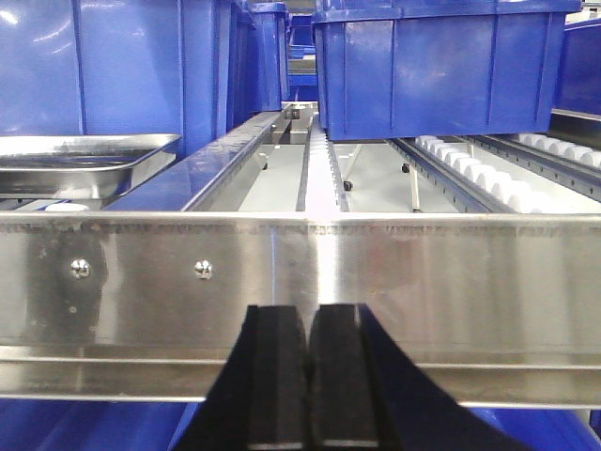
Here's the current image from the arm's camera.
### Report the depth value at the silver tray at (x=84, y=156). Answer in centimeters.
about 43.6 cm

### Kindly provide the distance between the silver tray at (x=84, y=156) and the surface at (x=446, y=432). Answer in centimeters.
about 43.8 cm

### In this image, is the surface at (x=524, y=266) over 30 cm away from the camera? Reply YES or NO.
NO

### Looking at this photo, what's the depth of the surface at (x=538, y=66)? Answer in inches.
about 25.4 in

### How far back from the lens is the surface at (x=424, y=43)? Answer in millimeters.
about 634 mm

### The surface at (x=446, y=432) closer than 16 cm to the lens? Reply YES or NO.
YES

